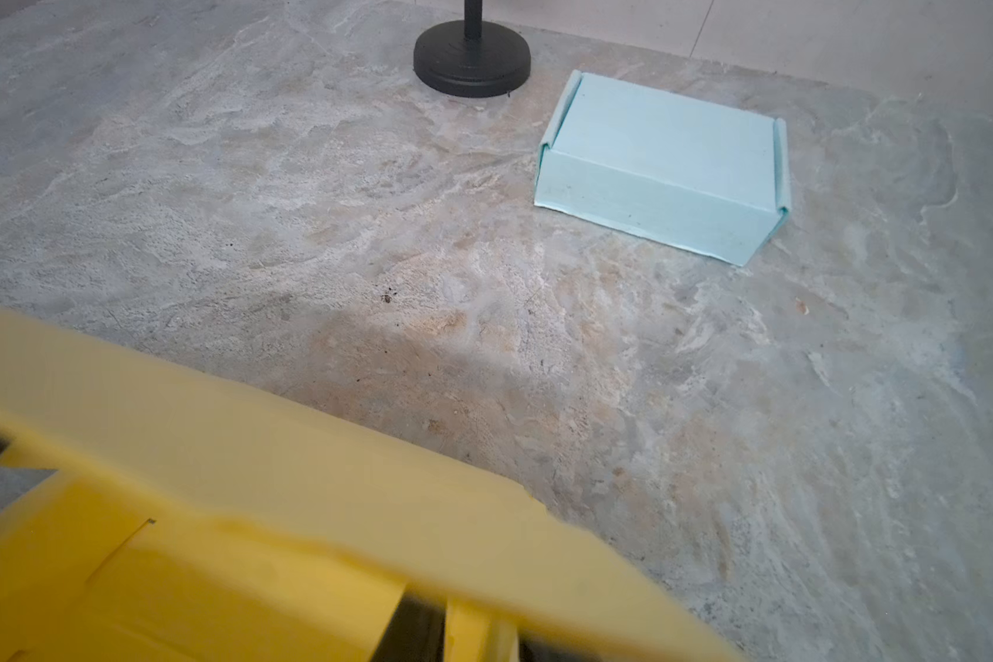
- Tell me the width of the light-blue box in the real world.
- About 0.110 m
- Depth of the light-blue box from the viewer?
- About 0.256 m
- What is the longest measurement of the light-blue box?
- About 0.157 m
